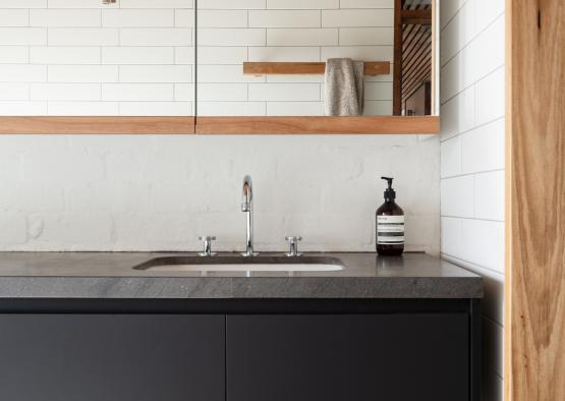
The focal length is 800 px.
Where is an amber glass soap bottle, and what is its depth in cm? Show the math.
Location: (390, 224)
Edge pixels: (388, 177), (390, 254)
Apparent span = √((390 - 388)² + (254 - 177)²) = 77 px
True span ≈ 19.9 cm
Depth = focal length × true span / apparent span = 800 × 19.9 / 77 = 206.8 cm
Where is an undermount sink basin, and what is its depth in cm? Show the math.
Location: (241, 265)
Edge pixels: (135, 267), (341, 265)
Apparent span = √((341 - 135)² + (267 - 265)²) = 206 px
True span ≈ 53.5 cm
Depth = focal length × true span / apparent span = 800 × 53.5 / 206 = 207.8 cm
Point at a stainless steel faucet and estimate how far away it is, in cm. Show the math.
Location: (249, 215)
Edge pixels: (247, 175), (249, 255)
Apparent span = √((249 - 247)² + (255 - 175)²) = 80 px
True span ≈ 20.7 cm
Depth = focal length × true span / apparent span = 800 × 20.7 / 80 = 207.0 cm
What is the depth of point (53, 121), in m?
2.025
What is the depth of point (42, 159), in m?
2.170
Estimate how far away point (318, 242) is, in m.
2.170
